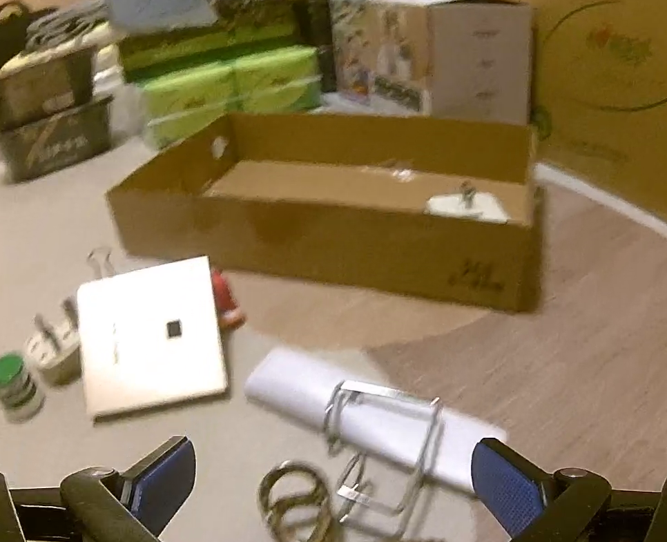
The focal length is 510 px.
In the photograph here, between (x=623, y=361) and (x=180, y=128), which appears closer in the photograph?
(x=623, y=361)

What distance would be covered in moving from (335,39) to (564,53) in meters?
0.394

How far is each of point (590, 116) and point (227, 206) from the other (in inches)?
14.51

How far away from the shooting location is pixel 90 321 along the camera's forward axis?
29.6cm

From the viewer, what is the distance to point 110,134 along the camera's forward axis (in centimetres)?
80.2

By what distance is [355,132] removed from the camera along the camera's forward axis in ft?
1.720

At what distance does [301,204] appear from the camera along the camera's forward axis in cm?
34.1

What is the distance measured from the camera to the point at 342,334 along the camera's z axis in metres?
0.329

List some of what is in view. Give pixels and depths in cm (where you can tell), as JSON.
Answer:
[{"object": "green-capped small jar", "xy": [14, 386], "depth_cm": 27.0}, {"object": "wire clip", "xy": [376, 413]}, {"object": "flat square box", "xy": [152, 344], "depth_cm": 29.2}, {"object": "metal chain", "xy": [328, 534]}, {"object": "white charger", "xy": [466, 204]}, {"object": "white three-pin plug", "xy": [53, 351], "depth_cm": 30.4}]

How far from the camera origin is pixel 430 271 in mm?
336

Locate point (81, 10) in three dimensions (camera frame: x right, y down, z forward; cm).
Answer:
(-67.2, -72.1, 114.9)

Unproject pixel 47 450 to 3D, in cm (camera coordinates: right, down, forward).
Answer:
(-17.0, 10.2, 25.9)

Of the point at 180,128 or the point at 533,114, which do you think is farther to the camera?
the point at 180,128

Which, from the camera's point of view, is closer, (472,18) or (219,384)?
(219,384)

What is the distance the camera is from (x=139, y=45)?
25.57 inches

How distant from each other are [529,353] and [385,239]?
0.384ft

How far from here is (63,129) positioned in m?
0.656

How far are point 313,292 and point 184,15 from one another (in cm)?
52.0
